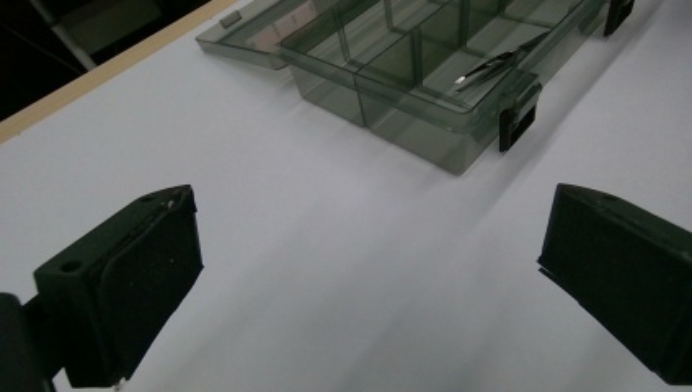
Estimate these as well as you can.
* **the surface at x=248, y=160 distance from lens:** 21.7 cm
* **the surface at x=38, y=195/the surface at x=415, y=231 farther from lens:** the surface at x=38, y=195
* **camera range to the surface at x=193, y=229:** 8.7 cm
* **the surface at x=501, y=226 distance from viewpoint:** 15.7 cm
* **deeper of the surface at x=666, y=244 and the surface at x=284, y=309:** the surface at x=284, y=309
